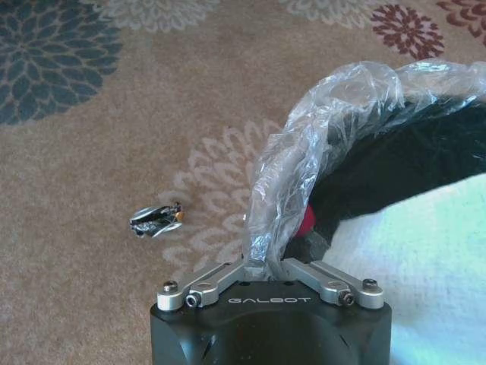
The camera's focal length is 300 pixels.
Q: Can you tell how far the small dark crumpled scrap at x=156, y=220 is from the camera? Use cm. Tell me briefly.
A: Roughly 44 cm.
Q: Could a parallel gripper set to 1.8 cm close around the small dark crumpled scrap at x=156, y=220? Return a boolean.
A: false
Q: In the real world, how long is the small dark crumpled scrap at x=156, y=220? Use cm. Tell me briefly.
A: About 8 cm, I think.
